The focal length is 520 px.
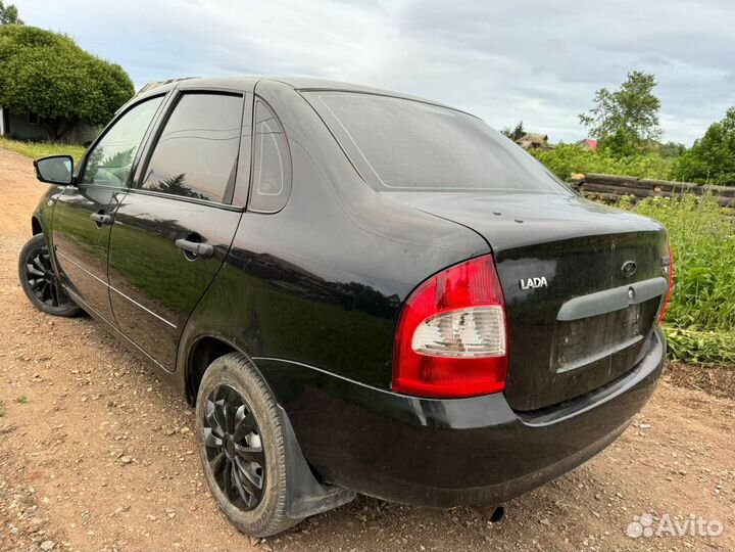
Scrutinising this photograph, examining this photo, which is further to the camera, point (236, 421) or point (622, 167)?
point (622, 167)

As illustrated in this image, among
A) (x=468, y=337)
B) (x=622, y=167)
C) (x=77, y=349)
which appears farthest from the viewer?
(x=622, y=167)

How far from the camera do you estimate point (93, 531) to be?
6.75 ft

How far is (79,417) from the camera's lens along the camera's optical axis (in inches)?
111

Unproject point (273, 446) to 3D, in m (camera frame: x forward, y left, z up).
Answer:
(1.82, 0.33, -0.59)

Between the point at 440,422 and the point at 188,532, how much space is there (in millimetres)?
1287

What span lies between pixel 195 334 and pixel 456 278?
1.22m

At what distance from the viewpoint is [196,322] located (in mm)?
2129

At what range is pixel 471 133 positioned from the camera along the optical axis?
2623 millimetres

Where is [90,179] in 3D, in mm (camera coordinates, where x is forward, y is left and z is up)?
(3318, 1763, 614)

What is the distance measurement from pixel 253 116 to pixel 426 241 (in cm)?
108

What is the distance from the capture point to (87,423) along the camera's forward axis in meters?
2.79

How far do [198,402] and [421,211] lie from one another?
4.31 ft

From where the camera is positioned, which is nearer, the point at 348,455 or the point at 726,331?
the point at 348,455

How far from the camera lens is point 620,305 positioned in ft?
5.95

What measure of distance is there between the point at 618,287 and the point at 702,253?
13.2 feet

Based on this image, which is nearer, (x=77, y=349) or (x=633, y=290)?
(x=633, y=290)

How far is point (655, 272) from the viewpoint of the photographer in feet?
6.73

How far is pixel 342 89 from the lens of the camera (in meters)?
2.37

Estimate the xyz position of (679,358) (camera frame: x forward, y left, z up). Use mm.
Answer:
(4184, -2501, -659)

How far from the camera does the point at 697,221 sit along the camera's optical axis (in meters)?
5.42

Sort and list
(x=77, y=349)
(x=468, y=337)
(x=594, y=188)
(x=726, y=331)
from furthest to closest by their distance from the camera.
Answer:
(x=594, y=188) > (x=726, y=331) > (x=77, y=349) > (x=468, y=337)

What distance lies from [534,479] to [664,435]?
6.45 feet
